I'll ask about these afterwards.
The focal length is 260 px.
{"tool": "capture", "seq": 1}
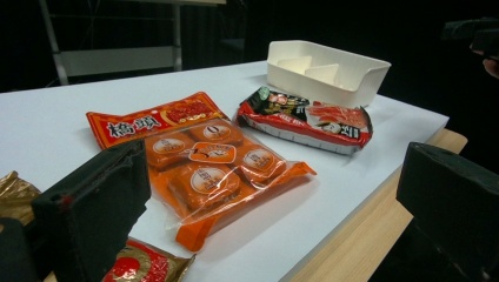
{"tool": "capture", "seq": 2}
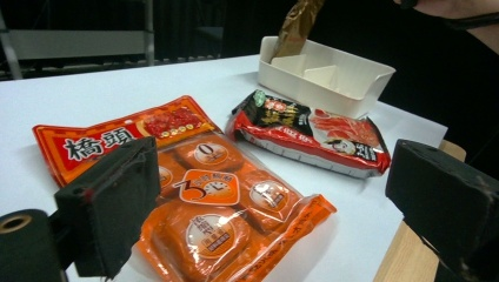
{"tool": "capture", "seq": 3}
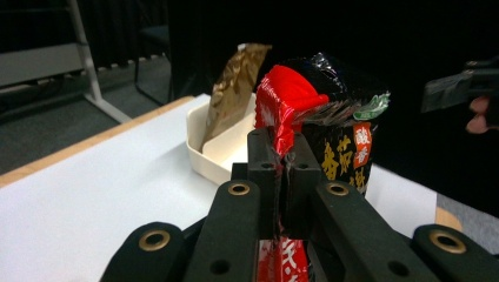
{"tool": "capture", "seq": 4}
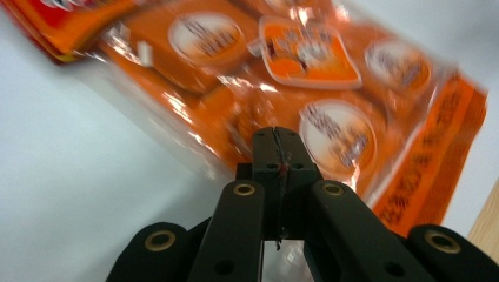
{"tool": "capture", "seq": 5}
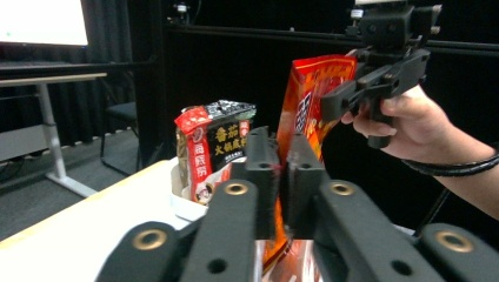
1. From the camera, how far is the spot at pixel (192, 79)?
1374 mm
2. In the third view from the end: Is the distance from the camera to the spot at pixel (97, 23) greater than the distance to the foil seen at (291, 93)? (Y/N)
Y
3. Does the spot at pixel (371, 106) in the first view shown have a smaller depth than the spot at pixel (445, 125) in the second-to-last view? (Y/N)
N
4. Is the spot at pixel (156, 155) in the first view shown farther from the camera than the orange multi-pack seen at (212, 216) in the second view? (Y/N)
Y
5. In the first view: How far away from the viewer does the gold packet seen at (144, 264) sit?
179 mm
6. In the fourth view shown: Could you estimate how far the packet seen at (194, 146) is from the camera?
124 mm
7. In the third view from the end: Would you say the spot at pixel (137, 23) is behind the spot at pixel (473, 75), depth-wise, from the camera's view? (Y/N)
Y
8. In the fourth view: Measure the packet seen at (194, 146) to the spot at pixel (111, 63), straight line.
66 mm
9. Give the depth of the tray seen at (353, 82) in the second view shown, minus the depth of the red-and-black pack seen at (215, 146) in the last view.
84 mm
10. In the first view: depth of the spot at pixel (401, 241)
269 mm
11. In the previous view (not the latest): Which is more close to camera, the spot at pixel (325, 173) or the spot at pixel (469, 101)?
the spot at pixel (325, 173)
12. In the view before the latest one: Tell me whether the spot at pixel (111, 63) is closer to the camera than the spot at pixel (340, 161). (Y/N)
N
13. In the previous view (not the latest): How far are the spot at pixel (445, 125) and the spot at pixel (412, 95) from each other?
25 mm
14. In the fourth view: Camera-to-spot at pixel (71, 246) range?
96 mm
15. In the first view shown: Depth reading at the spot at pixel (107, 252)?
66 mm
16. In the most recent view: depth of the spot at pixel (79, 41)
1556 mm
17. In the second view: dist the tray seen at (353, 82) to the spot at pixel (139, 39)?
1643 mm
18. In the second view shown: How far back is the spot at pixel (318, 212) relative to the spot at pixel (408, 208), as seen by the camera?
140 mm
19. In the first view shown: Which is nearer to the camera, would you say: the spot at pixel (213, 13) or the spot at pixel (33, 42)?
the spot at pixel (33, 42)
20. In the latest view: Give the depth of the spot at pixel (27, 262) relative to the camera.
357 mm
